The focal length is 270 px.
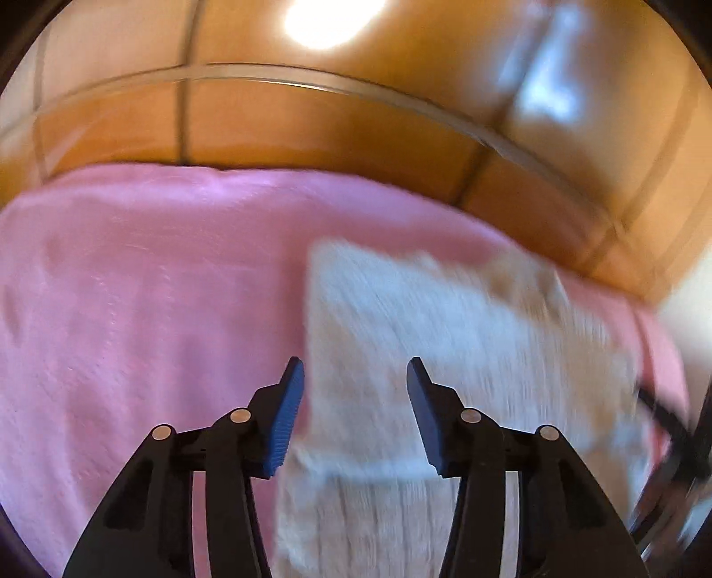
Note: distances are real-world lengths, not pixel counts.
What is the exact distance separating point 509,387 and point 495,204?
0.29 m

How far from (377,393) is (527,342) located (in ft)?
0.53

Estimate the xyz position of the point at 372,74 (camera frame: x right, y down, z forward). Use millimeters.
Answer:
(19, -254, 234)

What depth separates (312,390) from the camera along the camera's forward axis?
0.494 feet

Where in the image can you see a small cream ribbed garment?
(445, 337)

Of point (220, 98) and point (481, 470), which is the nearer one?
point (481, 470)

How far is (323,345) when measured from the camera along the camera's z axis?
0.17 meters

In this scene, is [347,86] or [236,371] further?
[347,86]

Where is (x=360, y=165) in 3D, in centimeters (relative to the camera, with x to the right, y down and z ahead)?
(0.6, -17.1, 32.4)

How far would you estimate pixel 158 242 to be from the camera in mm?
186

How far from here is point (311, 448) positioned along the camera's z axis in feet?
0.42

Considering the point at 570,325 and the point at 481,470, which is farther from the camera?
the point at 570,325

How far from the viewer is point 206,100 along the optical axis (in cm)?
23.2

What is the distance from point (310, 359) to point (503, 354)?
0.518ft

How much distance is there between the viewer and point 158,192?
225mm

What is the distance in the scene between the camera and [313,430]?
135mm

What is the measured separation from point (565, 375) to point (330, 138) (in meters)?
0.38

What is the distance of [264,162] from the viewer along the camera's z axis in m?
0.31
